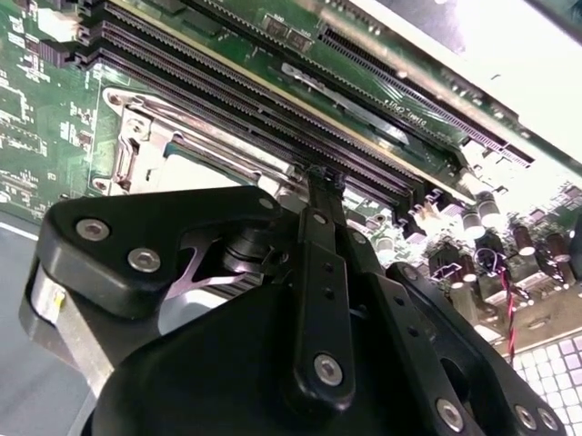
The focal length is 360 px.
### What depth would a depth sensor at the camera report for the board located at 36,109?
15.5 cm

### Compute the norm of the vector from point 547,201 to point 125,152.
18.1 cm

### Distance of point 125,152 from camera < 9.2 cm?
no

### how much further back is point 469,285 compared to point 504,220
2.9 cm

